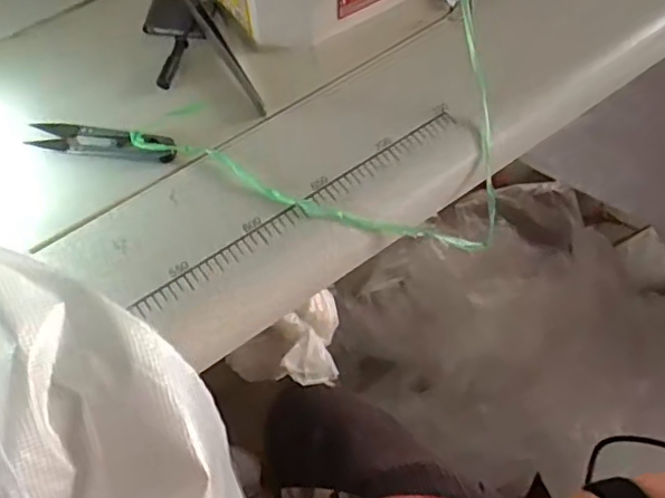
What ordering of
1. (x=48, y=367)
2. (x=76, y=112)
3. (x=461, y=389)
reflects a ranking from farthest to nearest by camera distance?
(x=461, y=389), (x=76, y=112), (x=48, y=367)

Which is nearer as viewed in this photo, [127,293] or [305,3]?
[127,293]

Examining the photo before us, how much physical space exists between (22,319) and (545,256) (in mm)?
661

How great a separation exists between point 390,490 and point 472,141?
0.257m

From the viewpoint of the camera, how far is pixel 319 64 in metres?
0.444

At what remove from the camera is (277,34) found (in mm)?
430

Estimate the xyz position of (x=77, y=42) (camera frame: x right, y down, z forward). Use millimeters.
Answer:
(-180, -146, 451)

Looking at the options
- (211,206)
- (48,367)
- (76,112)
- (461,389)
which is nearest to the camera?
(48,367)

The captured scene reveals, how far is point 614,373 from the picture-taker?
754 millimetres

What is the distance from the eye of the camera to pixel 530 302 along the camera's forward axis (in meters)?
0.806

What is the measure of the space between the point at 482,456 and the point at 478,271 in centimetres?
23.1

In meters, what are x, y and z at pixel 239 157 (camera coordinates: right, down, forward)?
(-0.058, -0.057, 0.401)

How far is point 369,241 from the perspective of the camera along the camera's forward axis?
391 millimetres

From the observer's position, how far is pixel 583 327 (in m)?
0.777

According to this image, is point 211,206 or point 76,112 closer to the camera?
point 211,206

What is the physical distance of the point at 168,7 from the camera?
45.7cm

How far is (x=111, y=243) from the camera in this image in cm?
37.1

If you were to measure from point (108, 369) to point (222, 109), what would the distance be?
0.185 m

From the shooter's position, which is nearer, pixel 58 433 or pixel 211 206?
pixel 58 433

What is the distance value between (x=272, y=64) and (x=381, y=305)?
1.661 feet

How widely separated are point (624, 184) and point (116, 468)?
613mm

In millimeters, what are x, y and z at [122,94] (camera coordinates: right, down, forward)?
(-142, -105, 433)

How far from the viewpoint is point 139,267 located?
364mm
